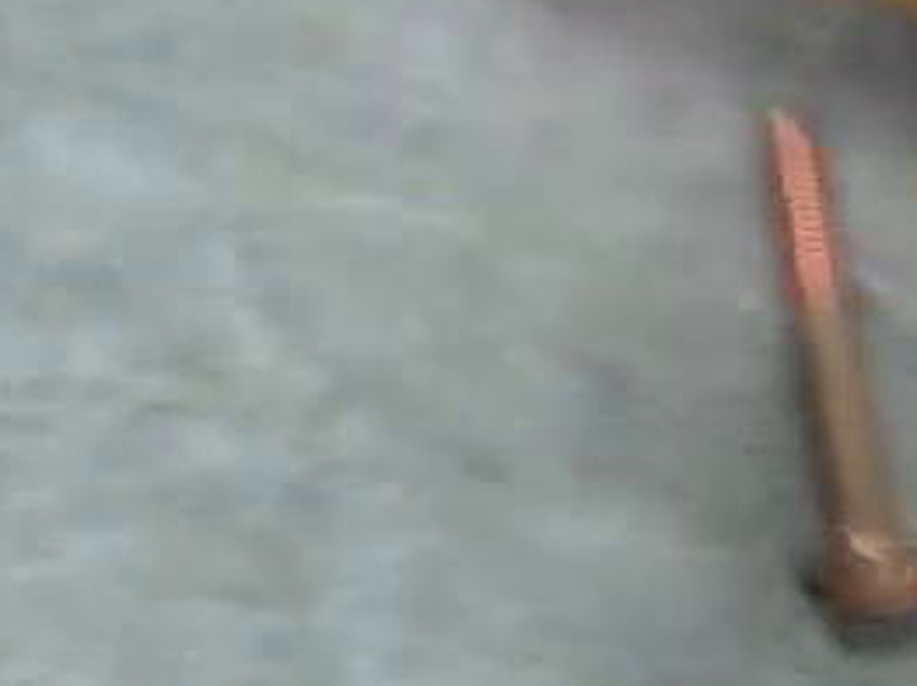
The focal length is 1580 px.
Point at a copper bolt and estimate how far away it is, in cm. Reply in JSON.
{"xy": [873, 582], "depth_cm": 23.3}
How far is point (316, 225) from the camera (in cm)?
22.6
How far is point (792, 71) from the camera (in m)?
0.236
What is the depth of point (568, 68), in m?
0.232
